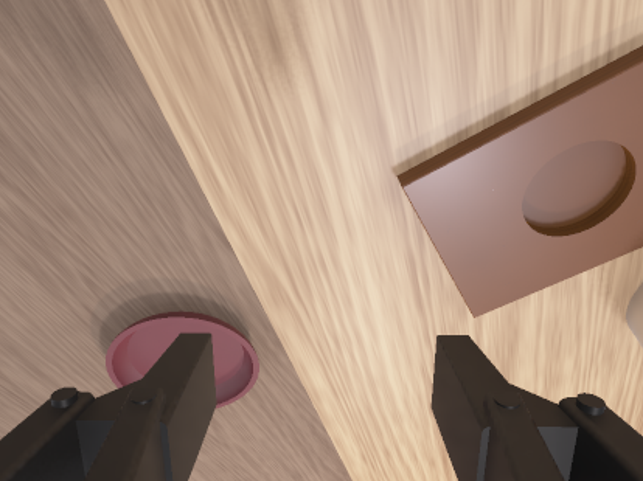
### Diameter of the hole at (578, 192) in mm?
~49 millimeters

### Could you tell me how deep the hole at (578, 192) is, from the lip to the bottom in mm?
~7 millimeters

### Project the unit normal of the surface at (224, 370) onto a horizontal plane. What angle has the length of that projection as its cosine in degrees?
~89 deg

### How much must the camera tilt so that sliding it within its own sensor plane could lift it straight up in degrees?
~52 deg

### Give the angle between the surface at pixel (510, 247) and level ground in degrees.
~0 deg

